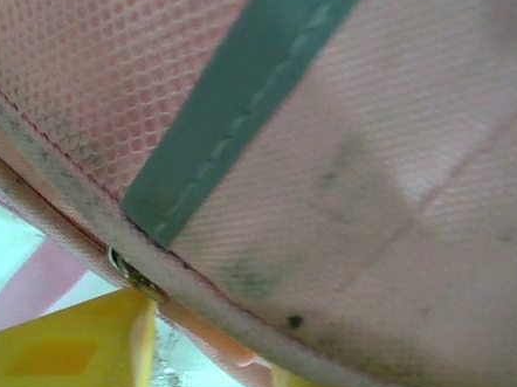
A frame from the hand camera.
Query: What is the current distance between the fingertips and the teal strip located at [305, 48]? Report lengths in mm. Return JSON.
Result: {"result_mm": 58}
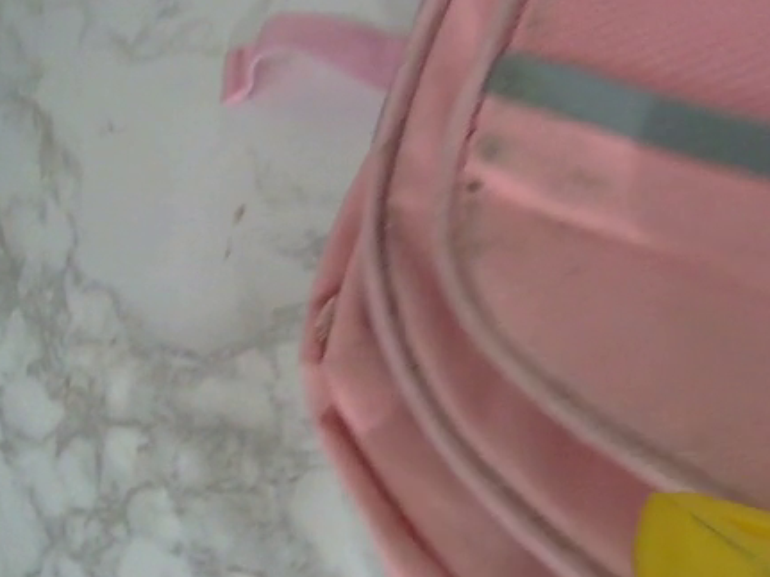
Query: What is the current distance between the fingertips and the pink strap located at [313, 31]? Report lengths in mm. Return JSON.
Result: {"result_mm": 229}
